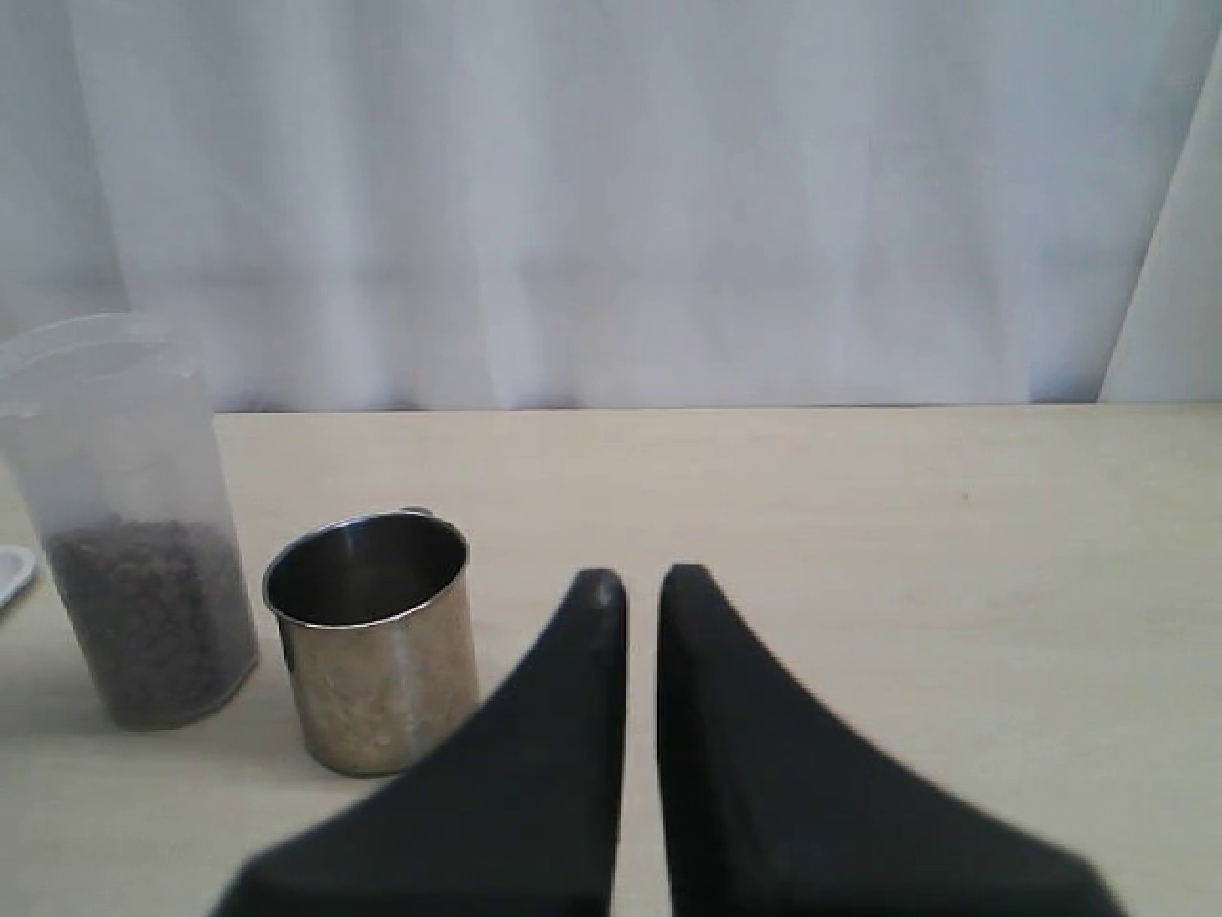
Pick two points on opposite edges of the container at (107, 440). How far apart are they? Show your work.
True size ≈ 18.6 cm
Edges: (83, 319), (165, 726)
Size in pixels = √((165 − 83)² + (726 − 319)²) = 415 px
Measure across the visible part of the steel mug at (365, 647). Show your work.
True size ≈ 7.4 cm
Edges: (288, 669), (468, 618)
Size in pixels = √((468 − 288)² + (669 − 618)²) = 187 px
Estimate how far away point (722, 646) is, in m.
0.09
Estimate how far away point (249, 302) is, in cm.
72.7
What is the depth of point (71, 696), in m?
0.46
